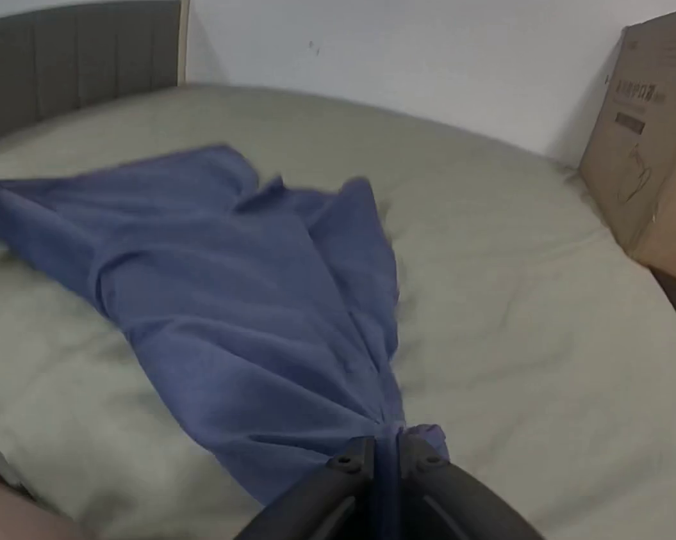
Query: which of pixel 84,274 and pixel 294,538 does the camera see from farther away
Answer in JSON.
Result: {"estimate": "pixel 84,274"}
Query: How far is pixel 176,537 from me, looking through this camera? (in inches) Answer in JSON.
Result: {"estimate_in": 5.5}
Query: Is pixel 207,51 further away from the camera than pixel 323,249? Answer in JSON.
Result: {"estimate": true}
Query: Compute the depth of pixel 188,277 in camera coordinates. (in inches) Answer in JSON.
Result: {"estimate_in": 10.0}
